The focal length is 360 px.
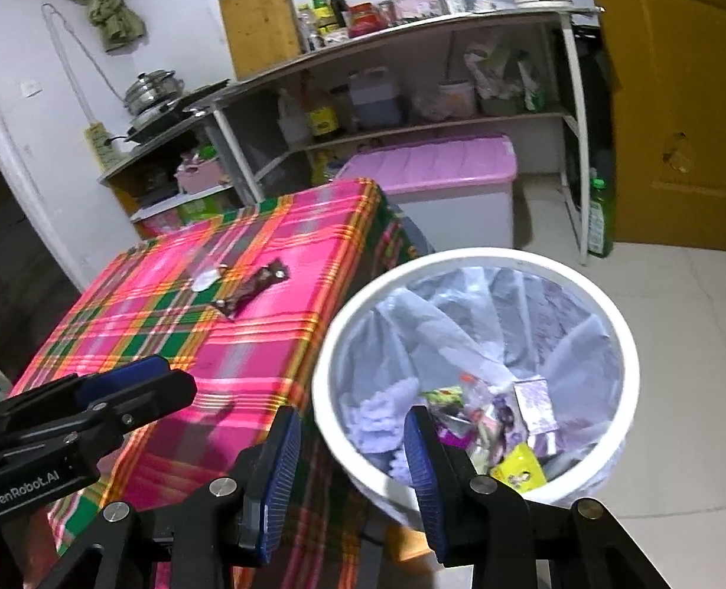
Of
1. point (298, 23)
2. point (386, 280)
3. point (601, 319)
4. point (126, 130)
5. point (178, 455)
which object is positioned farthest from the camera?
point (126, 130)

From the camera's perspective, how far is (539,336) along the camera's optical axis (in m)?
0.331

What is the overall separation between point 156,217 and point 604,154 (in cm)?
171.8

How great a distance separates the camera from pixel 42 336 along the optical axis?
6.935ft

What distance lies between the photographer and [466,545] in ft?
0.197

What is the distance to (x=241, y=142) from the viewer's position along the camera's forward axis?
108.3cm

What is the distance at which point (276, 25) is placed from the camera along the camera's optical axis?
41.63 inches

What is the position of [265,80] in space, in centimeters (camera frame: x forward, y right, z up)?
(92.4, -28.1, 64.7)

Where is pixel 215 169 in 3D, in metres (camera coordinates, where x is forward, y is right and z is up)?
(1.097, -0.487, 0.427)

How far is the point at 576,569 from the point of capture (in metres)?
0.048

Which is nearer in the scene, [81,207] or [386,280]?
[386,280]

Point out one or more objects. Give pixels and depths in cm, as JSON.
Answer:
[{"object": "yellow packet", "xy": [519, 471], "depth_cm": 24.0}, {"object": "small purple carton", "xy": [534, 403], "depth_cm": 27.0}]

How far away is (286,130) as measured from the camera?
1.232 metres

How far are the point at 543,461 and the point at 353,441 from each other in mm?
164

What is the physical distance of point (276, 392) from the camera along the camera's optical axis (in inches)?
9.24

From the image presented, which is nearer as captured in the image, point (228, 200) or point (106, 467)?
point (106, 467)

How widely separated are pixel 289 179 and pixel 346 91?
413 mm

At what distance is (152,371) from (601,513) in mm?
211
